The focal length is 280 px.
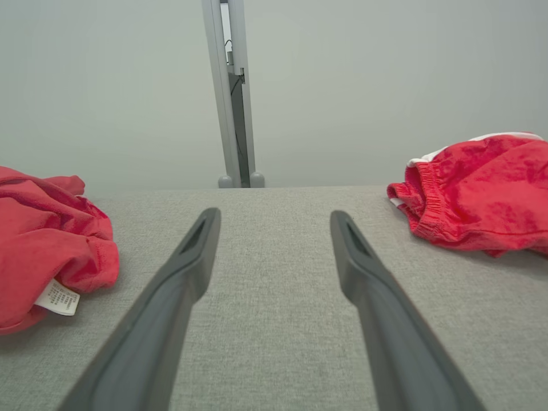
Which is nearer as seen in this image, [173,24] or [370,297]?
[370,297]

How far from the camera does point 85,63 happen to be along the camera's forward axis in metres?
0.613

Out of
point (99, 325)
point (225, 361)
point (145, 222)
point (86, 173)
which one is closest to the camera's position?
point (225, 361)

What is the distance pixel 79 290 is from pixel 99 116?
23.49 inches

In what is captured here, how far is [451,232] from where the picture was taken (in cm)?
25.7

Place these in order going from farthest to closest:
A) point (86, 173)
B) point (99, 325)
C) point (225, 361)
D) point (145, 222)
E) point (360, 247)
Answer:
point (86, 173), point (145, 222), point (99, 325), point (225, 361), point (360, 247)

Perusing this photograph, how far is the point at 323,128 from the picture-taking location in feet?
2.267

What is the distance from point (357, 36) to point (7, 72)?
2.618ft

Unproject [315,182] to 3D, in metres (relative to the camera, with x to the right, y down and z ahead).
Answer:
(0.116, -0.065, 0.770)

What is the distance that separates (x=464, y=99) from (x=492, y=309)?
0.615 m

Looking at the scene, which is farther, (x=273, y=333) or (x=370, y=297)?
(x=273, y=333)

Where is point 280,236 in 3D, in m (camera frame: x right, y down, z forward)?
(0.007, 0.032, 0.296)

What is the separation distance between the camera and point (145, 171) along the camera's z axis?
29.26 inches

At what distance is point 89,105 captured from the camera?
658 millimetres

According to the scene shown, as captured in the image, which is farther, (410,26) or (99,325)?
(410,26)

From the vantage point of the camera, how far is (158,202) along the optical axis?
0.386 metres

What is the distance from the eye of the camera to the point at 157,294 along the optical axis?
72 millimetres

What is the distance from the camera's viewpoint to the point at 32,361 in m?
0.186

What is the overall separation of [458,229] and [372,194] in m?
0.139

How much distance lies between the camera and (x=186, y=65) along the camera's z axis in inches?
24.18

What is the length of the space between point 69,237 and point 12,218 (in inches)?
2.11

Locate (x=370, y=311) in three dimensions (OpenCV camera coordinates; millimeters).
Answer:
(25, 28, 72)

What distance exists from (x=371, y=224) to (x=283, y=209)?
0.105 m
